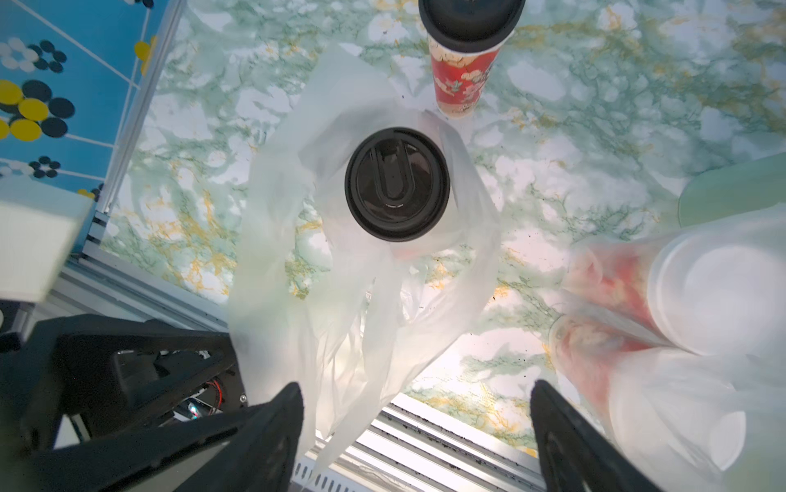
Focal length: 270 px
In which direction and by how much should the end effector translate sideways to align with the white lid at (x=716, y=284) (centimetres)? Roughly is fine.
About 22 cm right, I think.
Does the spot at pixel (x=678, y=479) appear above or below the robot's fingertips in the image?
The spot at pixel (x=678, y=479) appears below the robot's fingertips in the image.
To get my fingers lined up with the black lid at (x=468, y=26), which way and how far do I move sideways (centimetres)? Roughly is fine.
My estimate is 5 cm right.
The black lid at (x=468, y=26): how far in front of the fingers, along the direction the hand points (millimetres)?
About 209 mm, forward only.
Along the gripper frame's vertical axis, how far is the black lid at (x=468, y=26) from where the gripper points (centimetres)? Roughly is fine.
Go 13 cm up.
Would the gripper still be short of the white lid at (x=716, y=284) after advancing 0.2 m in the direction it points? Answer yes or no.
no
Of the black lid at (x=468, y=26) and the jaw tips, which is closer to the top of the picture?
The black lid at (x=468, y=26) is closer to the top edge than the jaw tips.
